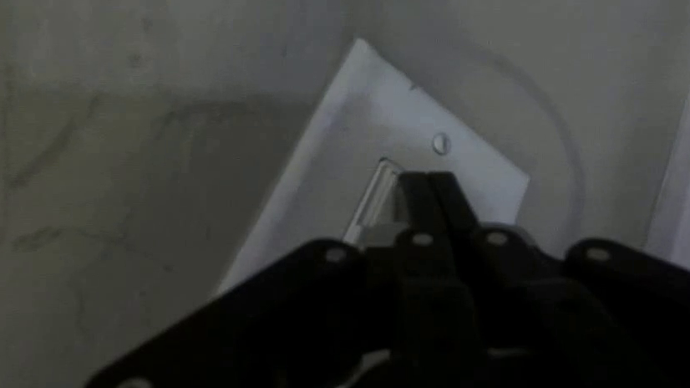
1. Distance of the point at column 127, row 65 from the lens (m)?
0.156 meters
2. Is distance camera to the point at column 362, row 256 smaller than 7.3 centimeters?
no
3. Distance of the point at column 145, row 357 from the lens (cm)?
9.3 centimeters
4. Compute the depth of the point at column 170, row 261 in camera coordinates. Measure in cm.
16.4 centimeters
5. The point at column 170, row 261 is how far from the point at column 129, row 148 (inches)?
1.3 inches
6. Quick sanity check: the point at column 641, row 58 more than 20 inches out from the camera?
no
